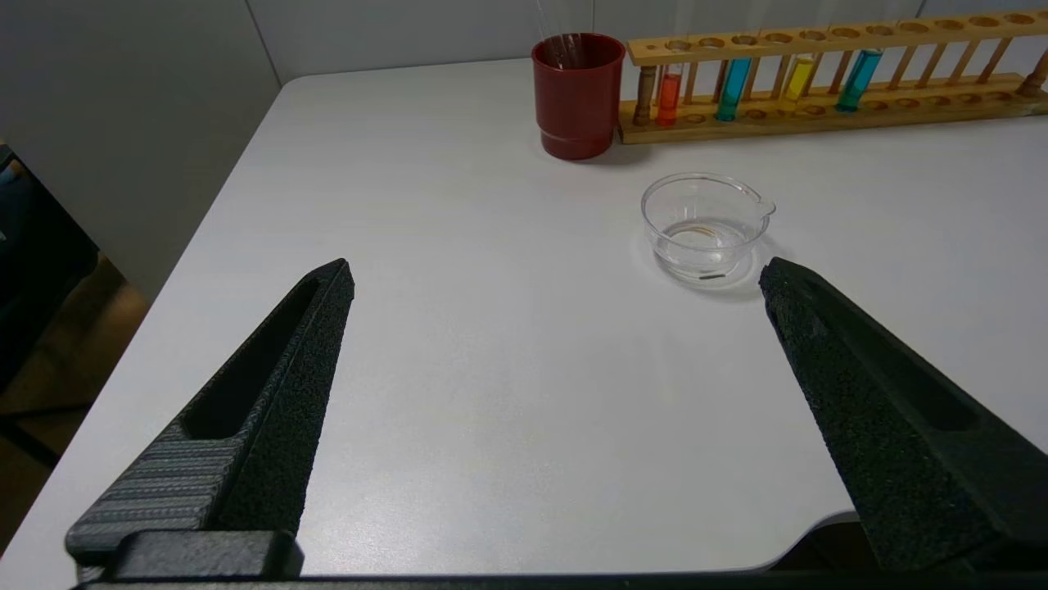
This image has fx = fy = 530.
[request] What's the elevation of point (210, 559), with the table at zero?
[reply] around 0.217m
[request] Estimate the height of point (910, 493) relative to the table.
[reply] around 0.201m
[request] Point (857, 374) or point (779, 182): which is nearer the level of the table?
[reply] point (779, 182)
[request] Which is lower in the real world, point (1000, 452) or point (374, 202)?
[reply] point (374, 202)
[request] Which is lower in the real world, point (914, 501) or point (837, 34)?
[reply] point (837, 34)
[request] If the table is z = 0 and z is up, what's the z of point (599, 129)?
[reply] around 0.028m
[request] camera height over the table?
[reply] around 0.279m
